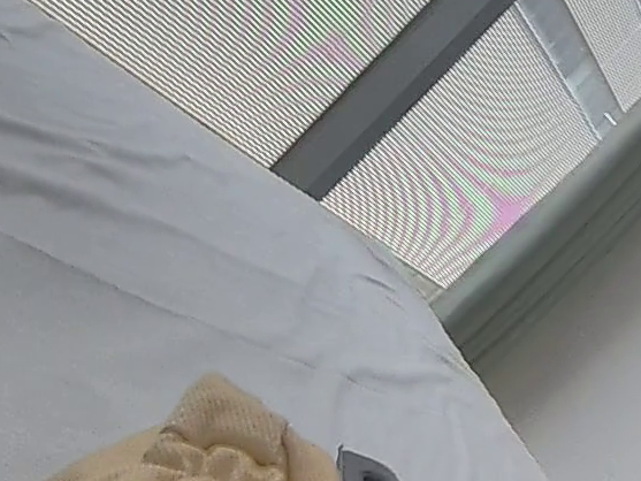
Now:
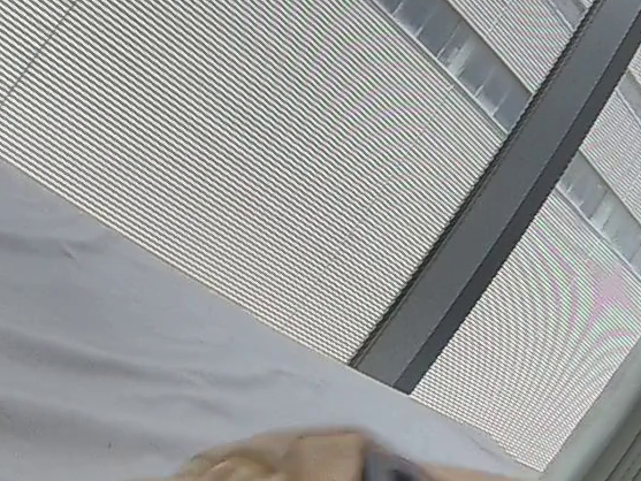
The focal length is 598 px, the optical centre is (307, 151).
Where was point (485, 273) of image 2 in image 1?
[406, 101]
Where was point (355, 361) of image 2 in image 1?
[278, 162]
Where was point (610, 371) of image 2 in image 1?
[519, 215]
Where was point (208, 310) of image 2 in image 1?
[133, 97]
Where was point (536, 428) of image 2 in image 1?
[441, 254]
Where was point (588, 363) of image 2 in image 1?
[499, 203]
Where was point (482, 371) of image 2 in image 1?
[394, 191]
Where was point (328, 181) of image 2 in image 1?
out of view
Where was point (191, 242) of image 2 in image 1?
[133, 36]
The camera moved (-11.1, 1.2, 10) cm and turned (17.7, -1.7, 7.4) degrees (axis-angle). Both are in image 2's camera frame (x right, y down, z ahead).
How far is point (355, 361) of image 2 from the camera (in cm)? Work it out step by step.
Same point in image 1: (278, 162)
Lens distortion: too large to triangulate
Depth by eye ≈ 142.7 cm
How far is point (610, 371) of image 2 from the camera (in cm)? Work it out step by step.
Same point in image 1: (519, 215)
Lens distortion: too large to triangulate
Depth by eye ≈ 166.2 cm
